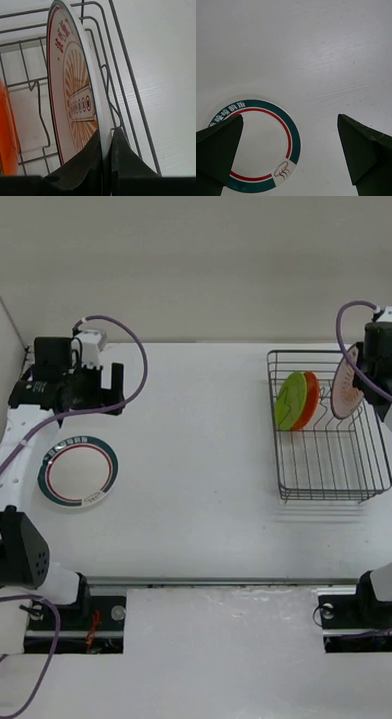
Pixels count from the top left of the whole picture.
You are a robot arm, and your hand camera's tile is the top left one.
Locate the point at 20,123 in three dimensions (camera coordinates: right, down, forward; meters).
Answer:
(-0.114, 0.038, 0.353)

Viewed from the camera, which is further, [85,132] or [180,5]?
[180,5]

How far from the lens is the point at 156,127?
1.211 ft

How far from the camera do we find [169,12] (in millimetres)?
402

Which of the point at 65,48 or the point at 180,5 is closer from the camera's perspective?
the point at 65,48

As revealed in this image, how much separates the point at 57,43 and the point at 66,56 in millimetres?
18

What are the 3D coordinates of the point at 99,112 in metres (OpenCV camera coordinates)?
(0.001, 0.007, 0.113)

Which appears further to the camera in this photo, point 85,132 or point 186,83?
point 186,83

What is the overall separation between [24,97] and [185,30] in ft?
0.956

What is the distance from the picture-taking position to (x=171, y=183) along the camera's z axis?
3.2 cm

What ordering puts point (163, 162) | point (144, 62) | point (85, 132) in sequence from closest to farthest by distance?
point (85, 132) → point (163, 162) → point (144, 62)

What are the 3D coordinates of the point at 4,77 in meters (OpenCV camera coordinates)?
(-0.138, -0.030, 0.359)

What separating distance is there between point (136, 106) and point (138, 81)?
41mm

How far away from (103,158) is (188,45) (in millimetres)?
356

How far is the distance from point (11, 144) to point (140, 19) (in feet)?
0.955

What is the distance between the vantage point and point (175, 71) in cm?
38.7

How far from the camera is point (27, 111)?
1.171 feet

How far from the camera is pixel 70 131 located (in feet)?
0.728

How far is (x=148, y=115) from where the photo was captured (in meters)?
0.371

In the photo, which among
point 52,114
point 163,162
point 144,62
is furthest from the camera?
point 144,62

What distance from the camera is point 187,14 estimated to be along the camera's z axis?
15.94 inches

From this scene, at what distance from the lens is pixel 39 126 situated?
1.163 ft

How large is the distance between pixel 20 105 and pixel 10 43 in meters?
0.096
